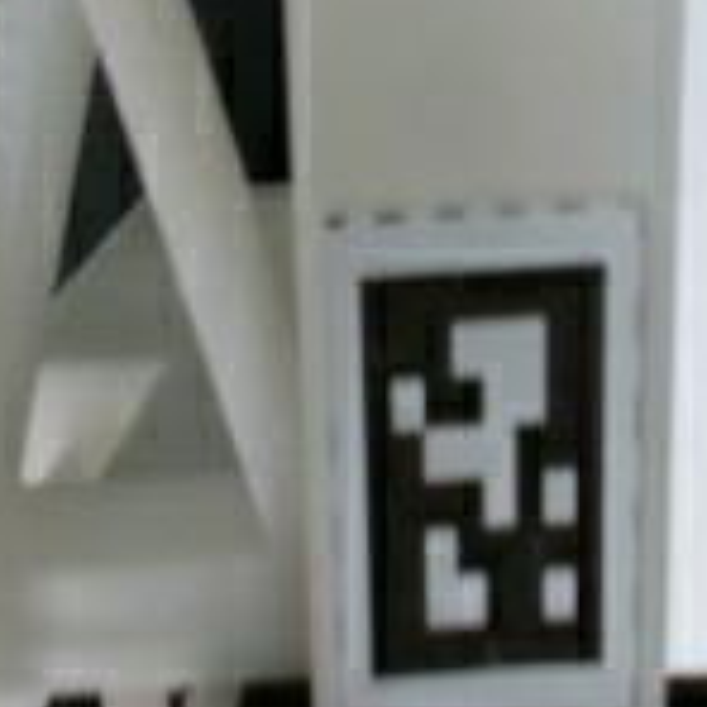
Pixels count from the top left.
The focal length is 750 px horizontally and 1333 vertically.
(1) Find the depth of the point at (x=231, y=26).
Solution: around 19.2 cm
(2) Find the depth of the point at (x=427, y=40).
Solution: around 6.0 cm
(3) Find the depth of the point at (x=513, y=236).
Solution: around 6.1 cm
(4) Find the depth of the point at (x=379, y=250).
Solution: around 6.3 cm
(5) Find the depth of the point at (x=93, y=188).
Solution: around 17.7 cm
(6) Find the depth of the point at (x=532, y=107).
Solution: around 6.0 cm
